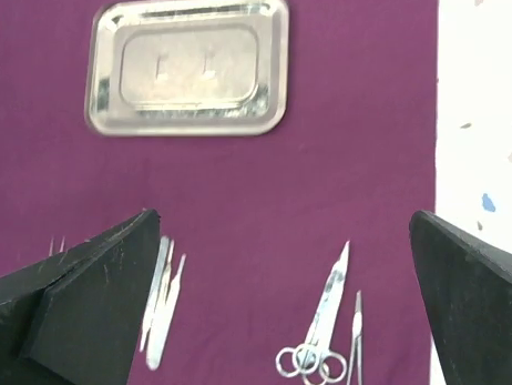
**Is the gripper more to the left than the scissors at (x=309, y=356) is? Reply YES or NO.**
YES

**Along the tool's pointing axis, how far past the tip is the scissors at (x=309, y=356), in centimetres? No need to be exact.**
Roughly 5cm ahead of the tips.

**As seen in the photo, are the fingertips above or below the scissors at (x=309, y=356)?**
The fingertips appear above the scissors at (x=309, y=356) in the photo.

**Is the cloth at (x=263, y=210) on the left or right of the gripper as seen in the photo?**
The cloth at (x=263, y=210)? left.

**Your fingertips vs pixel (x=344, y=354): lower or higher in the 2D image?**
The fingertips are higher in the 2D image.

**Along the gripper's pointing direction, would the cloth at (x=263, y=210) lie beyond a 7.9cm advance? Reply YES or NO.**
YES

